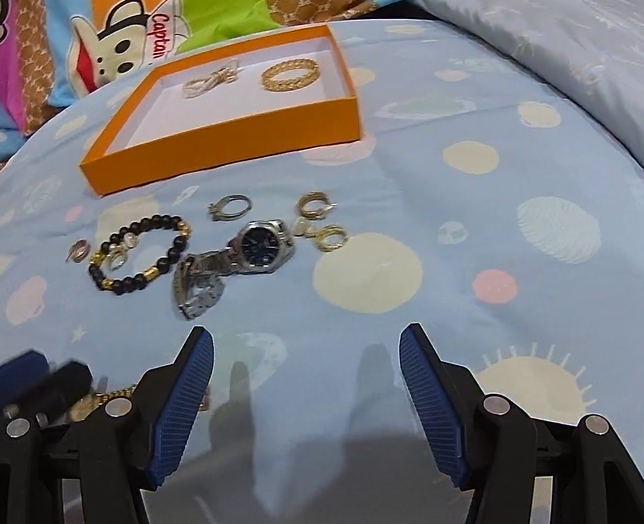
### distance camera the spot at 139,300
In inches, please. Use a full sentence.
From the viewpoint of this photo, the spot at 139,300 is 7 inches away.

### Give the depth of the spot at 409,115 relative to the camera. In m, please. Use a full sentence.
From where the picture was taken, the spot at 409,115 is about 0.25 meters away.

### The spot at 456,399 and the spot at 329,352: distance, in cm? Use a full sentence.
The segment joining the spot at 456,399 and the spot at 329,352 has a length of 7 centimeters.

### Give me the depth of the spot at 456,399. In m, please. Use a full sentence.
Looking through the camera, the spot at 456,399 is about 0.08 meters away.

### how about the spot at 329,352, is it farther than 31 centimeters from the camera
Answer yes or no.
No

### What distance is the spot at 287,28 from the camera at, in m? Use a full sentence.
Measured from the camera, the spot at 287,28 is 0.43 meters away.

